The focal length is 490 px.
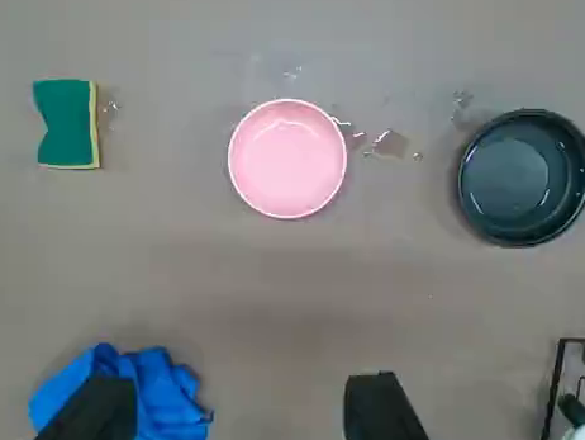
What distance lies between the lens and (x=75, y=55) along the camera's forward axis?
0.589 meters

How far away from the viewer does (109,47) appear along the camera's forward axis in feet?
1.929

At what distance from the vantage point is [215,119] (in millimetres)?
602

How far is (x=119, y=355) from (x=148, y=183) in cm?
23.5

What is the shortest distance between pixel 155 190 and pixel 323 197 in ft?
0.697

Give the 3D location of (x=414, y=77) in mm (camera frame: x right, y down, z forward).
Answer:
(146, -171, 596)

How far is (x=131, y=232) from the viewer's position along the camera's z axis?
0.623 meters

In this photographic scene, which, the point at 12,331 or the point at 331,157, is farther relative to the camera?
the point at 12,331

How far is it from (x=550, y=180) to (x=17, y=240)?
0.682m

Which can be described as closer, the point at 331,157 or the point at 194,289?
the point at 331,157

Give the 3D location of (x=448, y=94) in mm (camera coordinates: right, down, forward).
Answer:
(188, -151, 599)

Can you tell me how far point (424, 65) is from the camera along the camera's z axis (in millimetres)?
594

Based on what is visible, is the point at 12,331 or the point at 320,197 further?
the point at 12,331

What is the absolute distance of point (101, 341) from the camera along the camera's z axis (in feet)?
2.118

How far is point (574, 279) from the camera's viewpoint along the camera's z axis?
2.081 feet

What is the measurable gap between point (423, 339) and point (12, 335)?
0.552 metres

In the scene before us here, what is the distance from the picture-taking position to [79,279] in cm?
63.2

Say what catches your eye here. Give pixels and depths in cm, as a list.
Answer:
- blue cloth [165,417]: 62.1 cm
